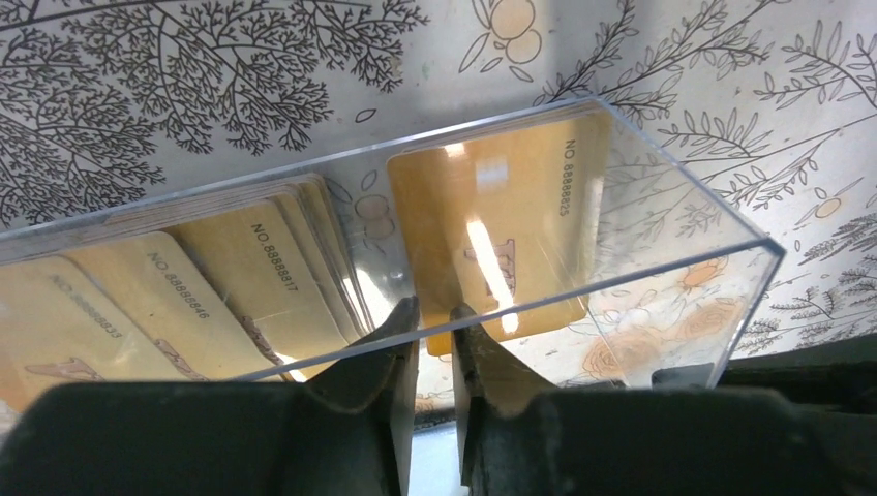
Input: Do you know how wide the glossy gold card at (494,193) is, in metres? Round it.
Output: Around 0.06 m, I'd say.
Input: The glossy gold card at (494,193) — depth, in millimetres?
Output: The camera is 127 mm from the glossy gold card at (494,193).
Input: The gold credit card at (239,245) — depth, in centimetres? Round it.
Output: Roughly 11 cm from the viewpoint.
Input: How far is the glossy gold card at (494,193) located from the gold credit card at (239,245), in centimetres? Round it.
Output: Looks like 7 cm.
